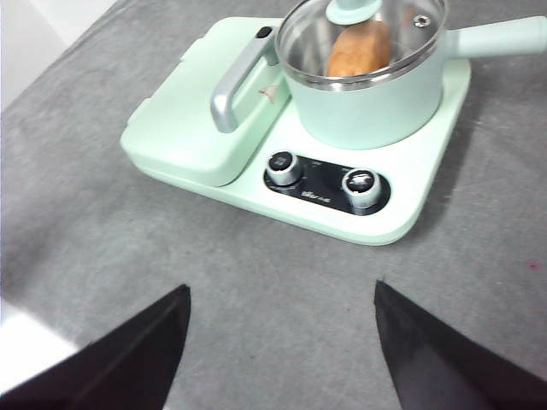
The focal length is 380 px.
- the orange-brown potato @ <359, 48> vertical displacement from fingertip boresight, wrist camera: Up: 77mm
- TCP lateral offset to the orange-brown potato @ <359, 48>: Right: 71mm
